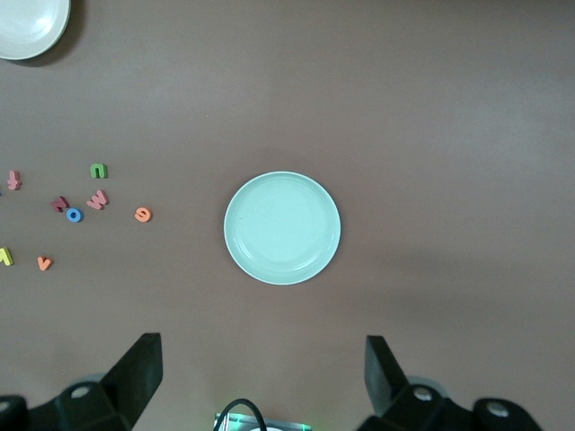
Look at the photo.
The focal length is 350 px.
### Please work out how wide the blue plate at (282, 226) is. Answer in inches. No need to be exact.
8

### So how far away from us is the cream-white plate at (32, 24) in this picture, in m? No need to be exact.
0.56

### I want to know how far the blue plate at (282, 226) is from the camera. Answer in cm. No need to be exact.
61

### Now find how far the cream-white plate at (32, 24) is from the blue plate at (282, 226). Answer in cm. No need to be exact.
52

